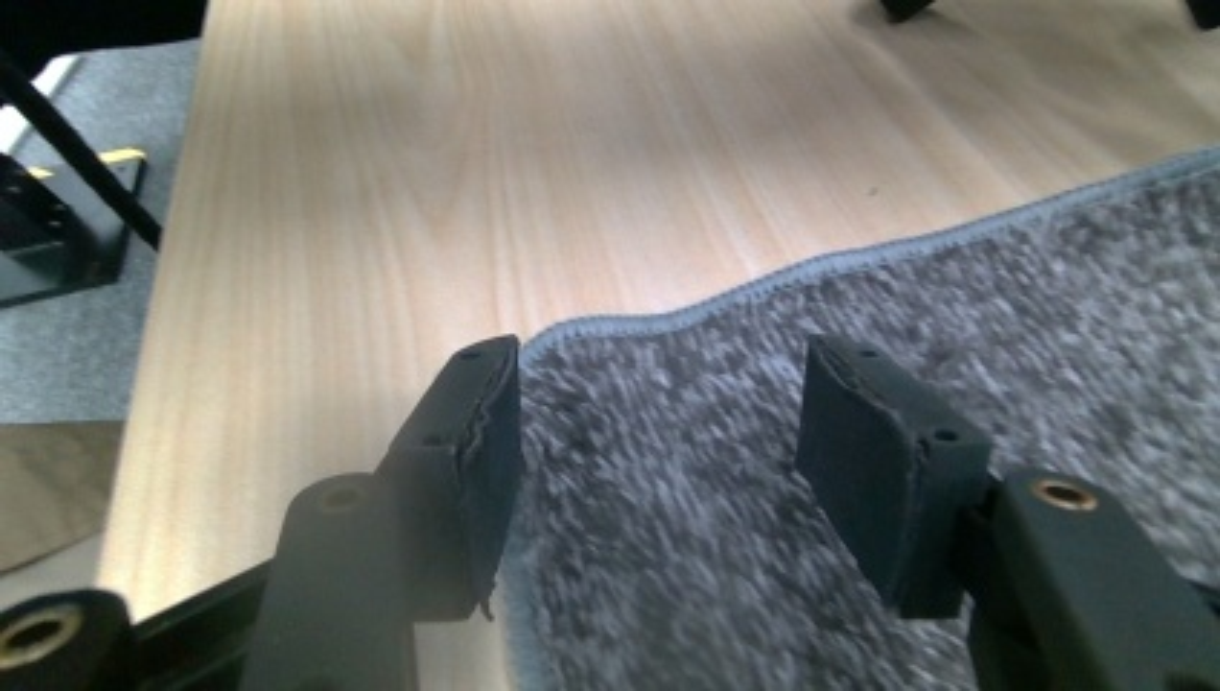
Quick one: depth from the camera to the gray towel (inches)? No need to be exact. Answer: 4
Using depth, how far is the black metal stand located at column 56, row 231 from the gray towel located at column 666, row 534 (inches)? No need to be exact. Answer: 58
